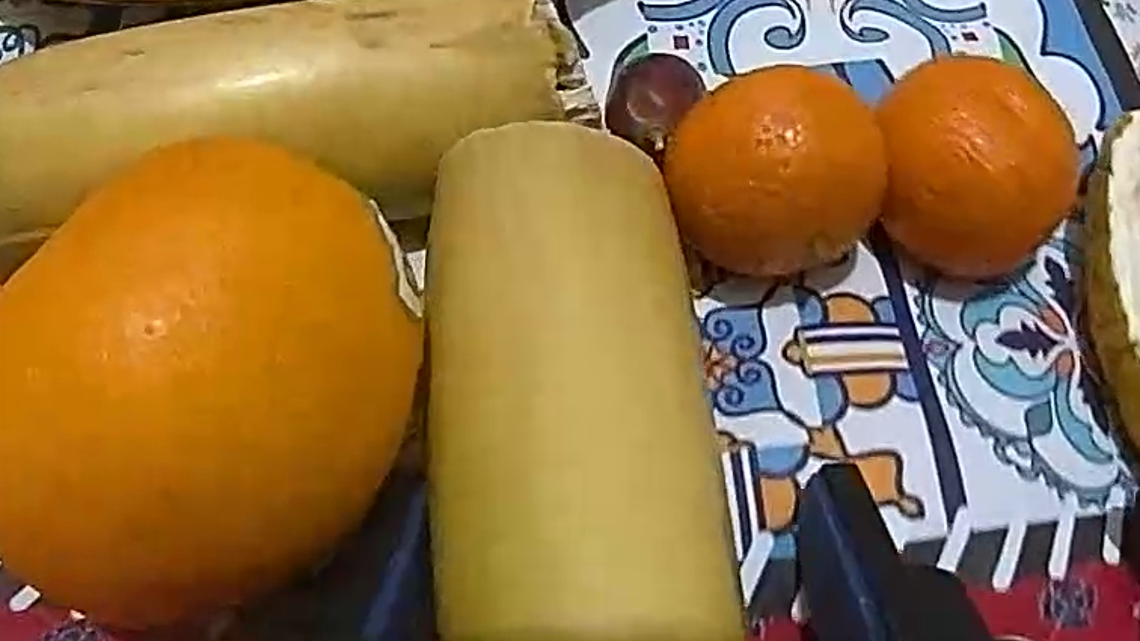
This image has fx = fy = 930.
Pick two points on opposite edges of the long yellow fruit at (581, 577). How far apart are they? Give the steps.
True size ≈ 3.3 cm
Edges: (438, 605), (731, 548)
Size in pixels = sqrt((731 - 438)^2 + (605 - 548)^2) = 298 px
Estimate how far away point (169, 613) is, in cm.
8.5
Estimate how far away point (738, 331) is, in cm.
13.8
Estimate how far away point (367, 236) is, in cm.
10.3
